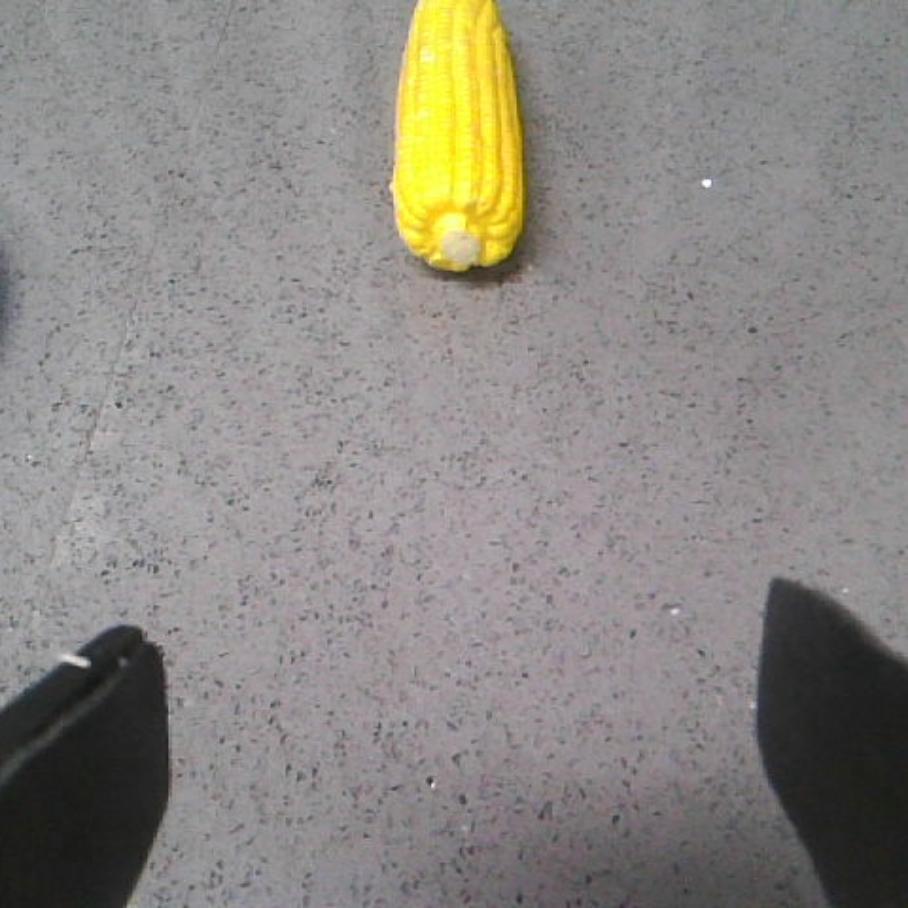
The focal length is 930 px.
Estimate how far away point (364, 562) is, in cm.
30.0
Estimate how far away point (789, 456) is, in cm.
31.8
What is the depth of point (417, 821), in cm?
25.5
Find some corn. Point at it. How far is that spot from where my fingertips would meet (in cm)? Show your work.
Where the fingertips would meet: pixel (473, 687), depth ≈ 11.7 cm
Corn: pixel (458, 171), depth ≈ 33.9 cm
Ahead = object depth − fingertip depth = 33.9 − 11.7 = 22.2 cm
Right of the fingertips ≈ 0.0 cm
Down from the fingertips ≈ -12.7 cm
Distance = √(ahead² + right² + down²) = √(22.2² + 0.0² + (-12.7)²) = 25.6 cm
